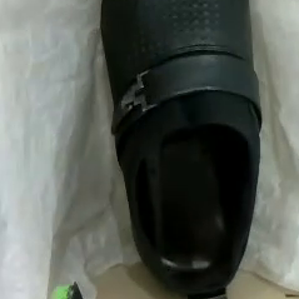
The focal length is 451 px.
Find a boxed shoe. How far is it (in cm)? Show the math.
Position in the image: (180, 72)
Opposite edges: (110, 87), (255, 72)
Size in pixels = sqrt((255 - 110)^2 + (87 - 72)^2) = 146 px
Actual size ≈ 7.8 cm
Depth = focal length * actual size / size in pixels = 451 * 7.8 / 146 = 24.1 cm
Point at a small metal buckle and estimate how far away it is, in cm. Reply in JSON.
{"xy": [133, 95], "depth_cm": 22.8}
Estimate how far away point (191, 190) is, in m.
0.25
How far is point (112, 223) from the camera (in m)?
0.30
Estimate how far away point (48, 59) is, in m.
0.22
